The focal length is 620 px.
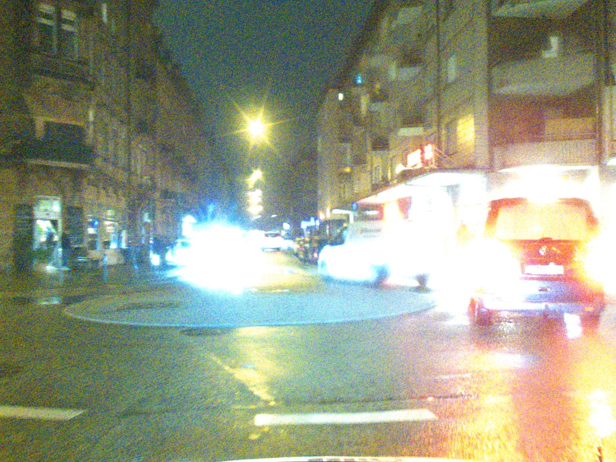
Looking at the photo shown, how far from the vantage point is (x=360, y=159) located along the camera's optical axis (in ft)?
149

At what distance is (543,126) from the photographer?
22.7 metres

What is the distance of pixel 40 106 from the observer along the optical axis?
26.6 metres

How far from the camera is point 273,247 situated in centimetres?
6655

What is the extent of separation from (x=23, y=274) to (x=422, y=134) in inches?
772

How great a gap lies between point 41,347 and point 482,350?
5.76 meters

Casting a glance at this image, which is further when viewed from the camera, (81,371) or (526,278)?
(526,278)

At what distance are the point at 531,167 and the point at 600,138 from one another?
2.35 m

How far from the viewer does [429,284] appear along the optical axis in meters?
17.3

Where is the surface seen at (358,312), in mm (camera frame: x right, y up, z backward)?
(899, -1375, -11066)

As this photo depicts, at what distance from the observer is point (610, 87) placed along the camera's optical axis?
20307 millimetres

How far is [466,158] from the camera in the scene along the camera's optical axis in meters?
23.5

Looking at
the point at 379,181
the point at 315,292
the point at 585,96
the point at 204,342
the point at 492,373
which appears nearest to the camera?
the point at 492,373

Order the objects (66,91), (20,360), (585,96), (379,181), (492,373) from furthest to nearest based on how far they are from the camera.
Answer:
(379,181), (66,91), (585,96), (20,360), (492,373)

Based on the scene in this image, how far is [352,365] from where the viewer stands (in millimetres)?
7323

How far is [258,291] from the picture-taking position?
14224 millimetres

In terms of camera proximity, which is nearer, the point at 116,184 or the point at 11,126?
the point at 11,126

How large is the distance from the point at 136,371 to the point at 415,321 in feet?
16.5

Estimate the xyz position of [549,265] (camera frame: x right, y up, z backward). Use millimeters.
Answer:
(3434, -467, -8756)

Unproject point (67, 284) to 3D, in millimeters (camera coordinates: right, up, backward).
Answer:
(-8196, -1733, -21421)

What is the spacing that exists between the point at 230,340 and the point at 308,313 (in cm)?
237

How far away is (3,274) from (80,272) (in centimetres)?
298

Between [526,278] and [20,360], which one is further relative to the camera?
[526,278]
